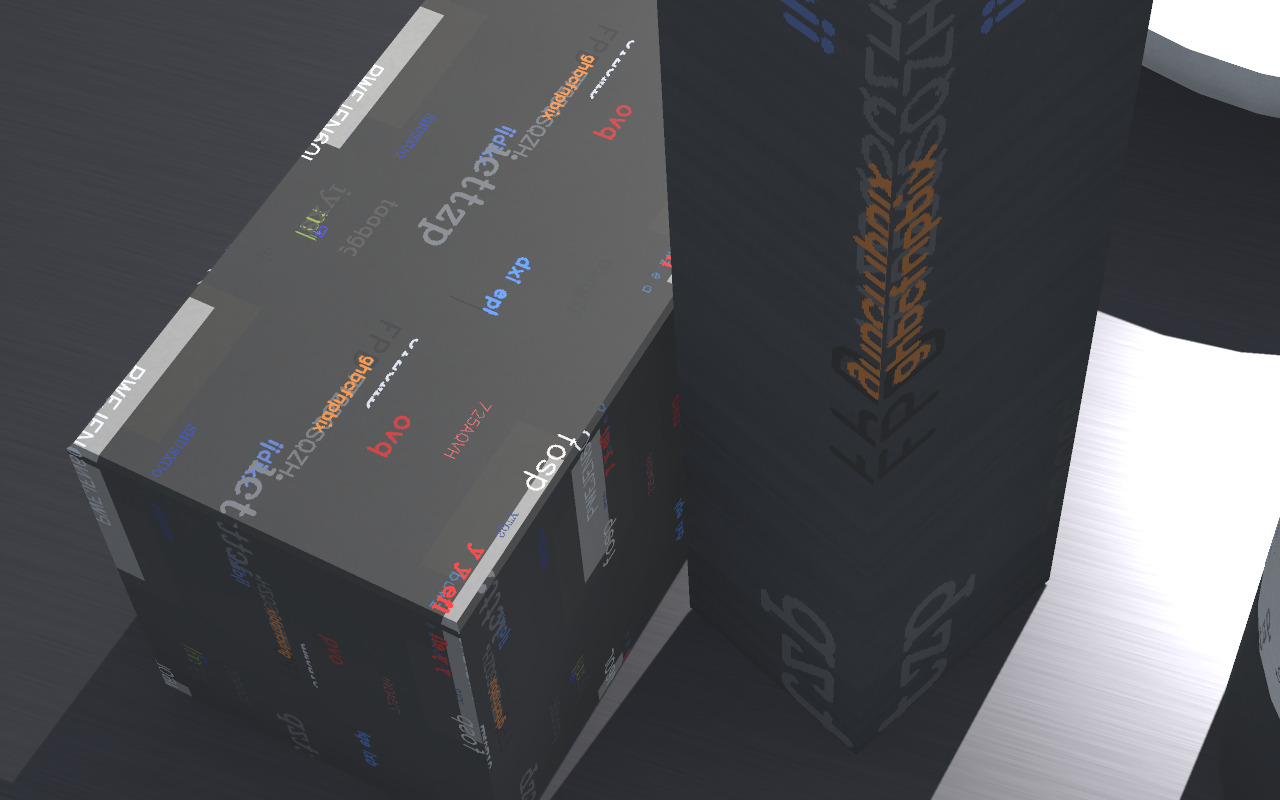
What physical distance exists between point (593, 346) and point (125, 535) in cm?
7.5

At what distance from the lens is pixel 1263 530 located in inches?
16.37

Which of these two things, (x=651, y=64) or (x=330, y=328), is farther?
(x=651, y=64)

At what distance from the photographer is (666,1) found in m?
0.29

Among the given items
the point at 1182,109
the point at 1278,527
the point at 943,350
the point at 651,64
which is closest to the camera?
the point at 943,350

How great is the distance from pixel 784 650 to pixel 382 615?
78 millimetres

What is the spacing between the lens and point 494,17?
39.3cm

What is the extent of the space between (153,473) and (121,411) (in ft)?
0.04

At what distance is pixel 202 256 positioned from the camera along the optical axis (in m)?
0.46

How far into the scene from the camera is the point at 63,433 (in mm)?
438

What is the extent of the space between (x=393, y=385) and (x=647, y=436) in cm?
4.1

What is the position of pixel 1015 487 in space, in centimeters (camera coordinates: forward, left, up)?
(37.1, -5.6, -1.3)

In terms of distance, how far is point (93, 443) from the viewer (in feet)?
1.15

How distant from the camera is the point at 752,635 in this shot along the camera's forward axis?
0.40 m

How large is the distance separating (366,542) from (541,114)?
0.261 ft

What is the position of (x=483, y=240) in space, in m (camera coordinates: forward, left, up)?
(0.367, 0.023, 0.024)

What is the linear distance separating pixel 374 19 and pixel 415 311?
0.15m

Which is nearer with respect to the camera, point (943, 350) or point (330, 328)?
point (943, 350)

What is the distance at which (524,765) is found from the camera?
379 millimetres

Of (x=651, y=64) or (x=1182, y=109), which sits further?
(x=1182, y=109)

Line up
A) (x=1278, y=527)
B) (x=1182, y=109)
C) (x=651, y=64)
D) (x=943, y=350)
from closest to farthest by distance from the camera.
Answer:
(x=943, y=350), (x=1278, y=527), (x=651, y=64), (x=1182, y=109)

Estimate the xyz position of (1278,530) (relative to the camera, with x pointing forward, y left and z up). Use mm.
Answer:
(352, -91, -19)

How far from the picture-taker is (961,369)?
12.87 inches
